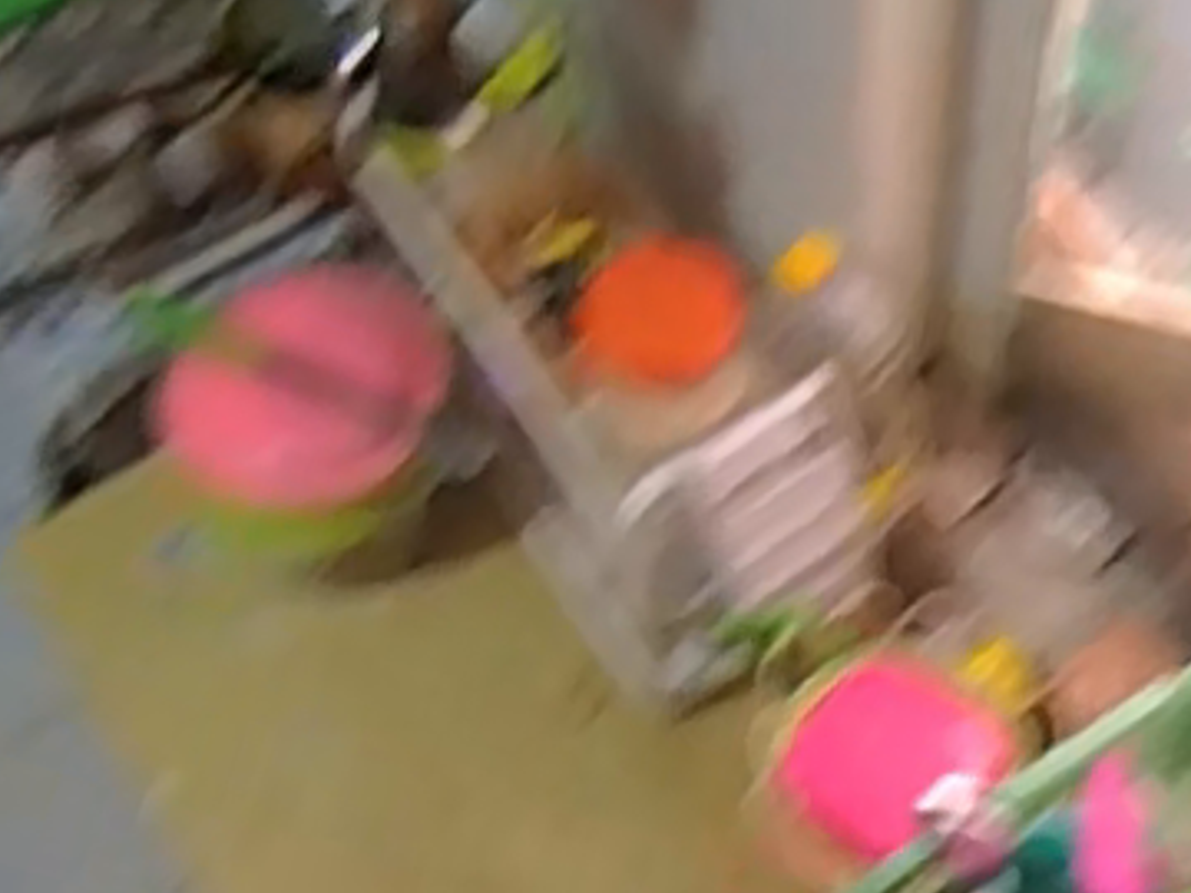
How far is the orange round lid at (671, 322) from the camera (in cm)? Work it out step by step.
Opposite edges: (572, 311), (751, 311)
Actual size ≈ 11.6 cm
Size in pixels = 751 - 572 = 179 px
Focal length ≈ 1890 px
Distance = focal length * actual size / size in pixels = 1890 * 11.6 / 179 = 122.5 cm
